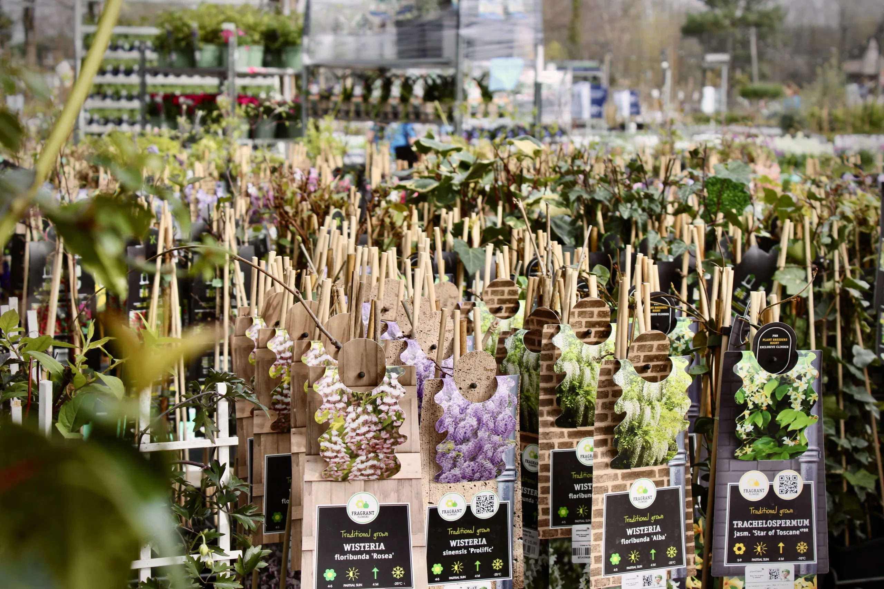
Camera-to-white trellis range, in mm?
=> about 1194 mm
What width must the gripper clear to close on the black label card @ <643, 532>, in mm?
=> about 81 mm
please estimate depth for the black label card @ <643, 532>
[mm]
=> about 1135 mm
